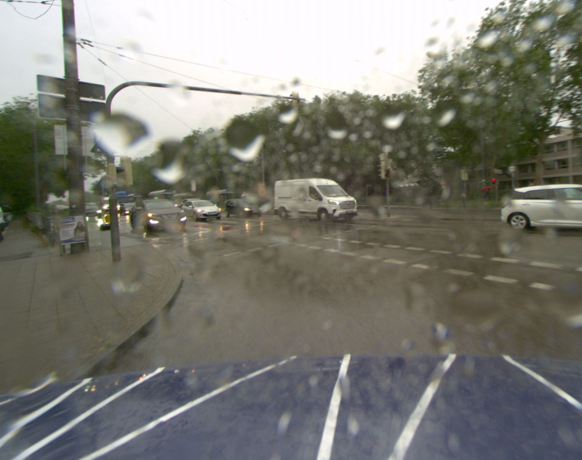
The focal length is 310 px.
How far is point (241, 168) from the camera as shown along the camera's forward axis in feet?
236

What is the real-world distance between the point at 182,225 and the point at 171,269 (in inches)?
375

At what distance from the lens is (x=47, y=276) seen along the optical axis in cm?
926

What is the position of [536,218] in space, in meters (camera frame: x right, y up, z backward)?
(7.71, 0.30, -8.51)

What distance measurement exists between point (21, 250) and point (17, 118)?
1877 inches

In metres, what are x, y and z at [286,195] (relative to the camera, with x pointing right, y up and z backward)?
(-0.07, 2.12, -19.01)

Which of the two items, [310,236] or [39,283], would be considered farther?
[310,236]

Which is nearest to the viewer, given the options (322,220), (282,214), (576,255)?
(576,255)

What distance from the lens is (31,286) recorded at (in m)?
8.33

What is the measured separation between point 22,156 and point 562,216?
62.9 meters

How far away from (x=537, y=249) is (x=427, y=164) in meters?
65.6

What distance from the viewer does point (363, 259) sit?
25.5 feet

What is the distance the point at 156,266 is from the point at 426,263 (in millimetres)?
7313

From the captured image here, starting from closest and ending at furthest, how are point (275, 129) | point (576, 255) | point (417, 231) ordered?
point (576, 255) → point (417, 231) → point (275, 129)

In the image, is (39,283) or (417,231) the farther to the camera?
(417,231)

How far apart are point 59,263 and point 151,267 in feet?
12.5

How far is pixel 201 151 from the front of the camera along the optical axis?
8087cm

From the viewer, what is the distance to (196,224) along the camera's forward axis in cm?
2111

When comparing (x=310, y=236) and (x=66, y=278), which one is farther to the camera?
(x=310, y=236)

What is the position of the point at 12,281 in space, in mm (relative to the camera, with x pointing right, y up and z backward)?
(-6561, -1167, -9148)

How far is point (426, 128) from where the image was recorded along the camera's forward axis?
5972 cm

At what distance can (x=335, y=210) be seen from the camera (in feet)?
51.5

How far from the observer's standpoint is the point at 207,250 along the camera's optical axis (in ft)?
36.9
